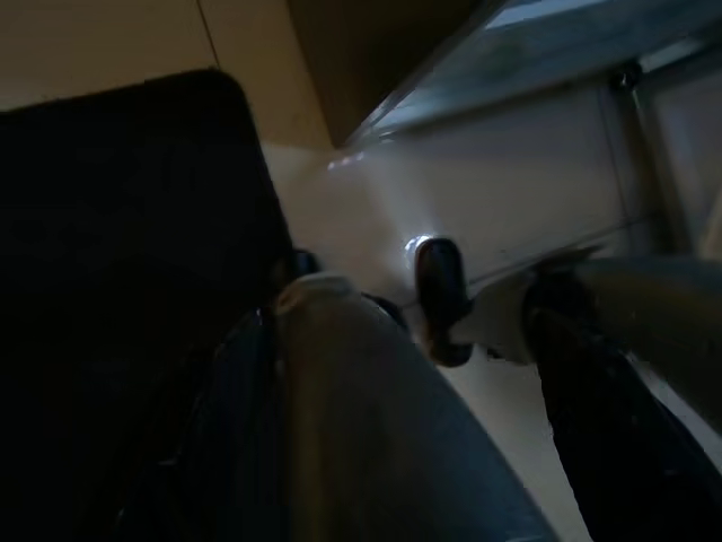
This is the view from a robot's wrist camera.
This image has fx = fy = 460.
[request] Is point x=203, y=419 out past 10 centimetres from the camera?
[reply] No
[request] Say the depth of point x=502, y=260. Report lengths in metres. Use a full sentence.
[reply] In camera coordinates, point x=502, y=260 has a depth of 0.693 metres.
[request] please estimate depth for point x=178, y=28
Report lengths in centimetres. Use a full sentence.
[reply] Measured from the camera, point x=178, y=28 is 57.0 centimetres away.
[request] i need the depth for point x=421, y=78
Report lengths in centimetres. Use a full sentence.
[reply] From the viewpoint of this photo, point x=421, y=78 is 37.5 centimetres away.
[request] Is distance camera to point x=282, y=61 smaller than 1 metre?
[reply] Yes
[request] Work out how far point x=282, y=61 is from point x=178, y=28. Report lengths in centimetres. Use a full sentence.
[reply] The Euclidean distance from point x=282, y=61 to point x=178, y=28 measures 13.1 centimetres.
